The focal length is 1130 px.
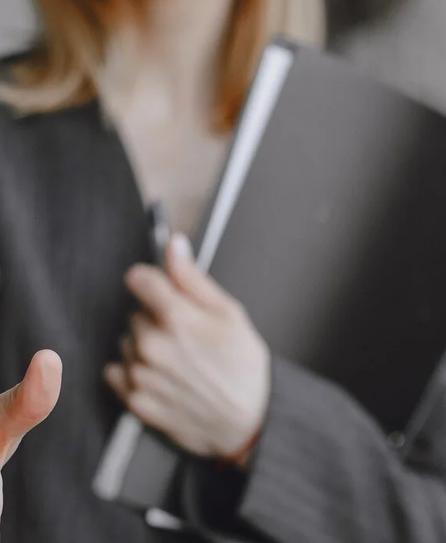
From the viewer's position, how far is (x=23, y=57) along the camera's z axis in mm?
550

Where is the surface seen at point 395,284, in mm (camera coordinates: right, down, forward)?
(78, 6, 511)

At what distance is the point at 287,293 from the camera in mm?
503

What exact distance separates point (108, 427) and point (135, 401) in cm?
2

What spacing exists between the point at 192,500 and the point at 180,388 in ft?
0.16

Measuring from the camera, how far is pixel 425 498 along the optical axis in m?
0.52

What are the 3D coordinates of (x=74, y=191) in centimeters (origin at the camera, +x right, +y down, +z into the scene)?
(-6, -3, 46)

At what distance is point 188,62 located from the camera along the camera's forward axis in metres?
0.51

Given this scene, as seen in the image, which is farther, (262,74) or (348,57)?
(348,57)

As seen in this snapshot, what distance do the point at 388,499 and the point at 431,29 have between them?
216 cm

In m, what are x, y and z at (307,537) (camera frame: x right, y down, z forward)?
(0.04, 0.11, 0.47)

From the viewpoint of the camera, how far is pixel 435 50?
8.31ft

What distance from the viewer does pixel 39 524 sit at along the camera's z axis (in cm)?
44

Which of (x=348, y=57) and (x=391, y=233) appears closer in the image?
(x=391, y=233)

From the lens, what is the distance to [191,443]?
466 millimetres

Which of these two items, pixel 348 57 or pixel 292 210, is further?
pixel 348 57

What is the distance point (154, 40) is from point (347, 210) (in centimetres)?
11

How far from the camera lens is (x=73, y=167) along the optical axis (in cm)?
47

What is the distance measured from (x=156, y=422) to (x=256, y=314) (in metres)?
0.08

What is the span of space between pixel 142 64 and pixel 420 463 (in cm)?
24

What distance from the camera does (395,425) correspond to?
53cm
